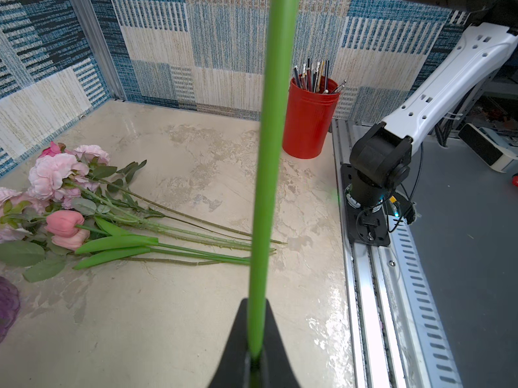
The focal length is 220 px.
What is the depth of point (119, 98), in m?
0.766
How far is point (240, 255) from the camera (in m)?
0.372
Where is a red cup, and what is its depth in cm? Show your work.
Location: (310, 107)
Opposite edges: (294, 156), (313, 93)
Span in the image = sqrt((313 - 294)^2 + (156 - 93)^2) = 66 px
Actual span ≈ 14.9 cm
Distance = focal length * actual span / span in the image = 220 * 14.9 / 66 = 49.7 cm
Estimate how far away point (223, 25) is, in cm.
56.9
